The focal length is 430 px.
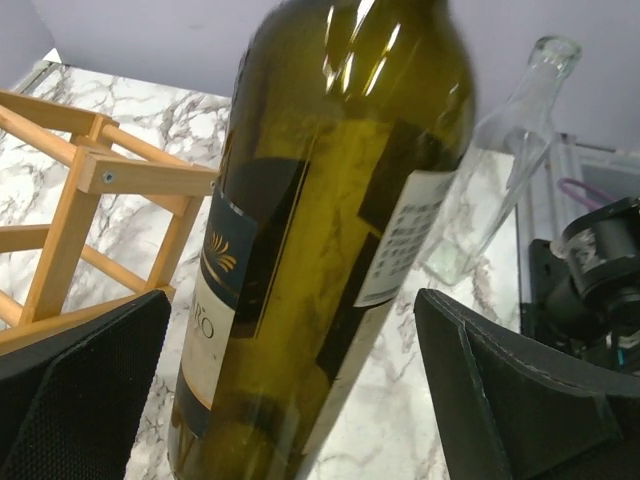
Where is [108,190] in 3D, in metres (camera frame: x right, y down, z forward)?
(-0.118, -0.027, 0.238)

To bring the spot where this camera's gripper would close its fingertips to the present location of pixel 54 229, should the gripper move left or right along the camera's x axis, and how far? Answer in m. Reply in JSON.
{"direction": "left", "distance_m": 0.136}

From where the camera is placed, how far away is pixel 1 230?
32.7cm

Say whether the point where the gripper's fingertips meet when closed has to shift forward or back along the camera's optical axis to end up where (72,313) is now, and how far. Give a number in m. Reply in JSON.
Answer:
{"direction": "forward", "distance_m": 0.117}

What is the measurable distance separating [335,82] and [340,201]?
29mm

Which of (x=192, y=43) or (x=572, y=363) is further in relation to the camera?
(x=192, y=43)

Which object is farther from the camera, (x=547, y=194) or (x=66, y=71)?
(x=66, y=71)

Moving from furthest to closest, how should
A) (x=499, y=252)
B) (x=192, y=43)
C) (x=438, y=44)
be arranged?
1. (x=192, y=43)
2. (x=499, y=252)
3. (x=438, y=44)

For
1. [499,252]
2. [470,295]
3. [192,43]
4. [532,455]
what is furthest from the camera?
[192,43]

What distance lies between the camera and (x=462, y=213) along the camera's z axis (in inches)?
21.23

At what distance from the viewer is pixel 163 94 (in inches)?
25.34

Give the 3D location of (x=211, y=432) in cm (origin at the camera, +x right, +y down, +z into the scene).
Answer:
(-3.6, 6.4, 14.2)

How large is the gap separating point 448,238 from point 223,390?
42.4 centimetres

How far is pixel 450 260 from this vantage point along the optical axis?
0.50 meters

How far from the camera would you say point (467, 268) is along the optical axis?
1.601ft

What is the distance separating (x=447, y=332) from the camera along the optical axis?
0.12 meters

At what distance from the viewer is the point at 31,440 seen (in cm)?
7.4

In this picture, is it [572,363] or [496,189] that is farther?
[496,189]

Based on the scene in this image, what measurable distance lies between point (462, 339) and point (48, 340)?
0.320 feet

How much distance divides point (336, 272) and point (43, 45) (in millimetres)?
786

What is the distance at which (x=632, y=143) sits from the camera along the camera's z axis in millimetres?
620

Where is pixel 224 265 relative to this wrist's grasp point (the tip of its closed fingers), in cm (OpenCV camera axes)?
(-1.8, -1.3, -2.3)

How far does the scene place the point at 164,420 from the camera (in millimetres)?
373

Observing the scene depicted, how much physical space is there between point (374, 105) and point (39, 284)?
0.741ft

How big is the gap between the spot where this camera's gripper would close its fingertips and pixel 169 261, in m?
0.22

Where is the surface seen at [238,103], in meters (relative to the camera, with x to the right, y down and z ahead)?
(-0.023, -0.038, 0.122)

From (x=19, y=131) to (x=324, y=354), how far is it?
9.11 inches
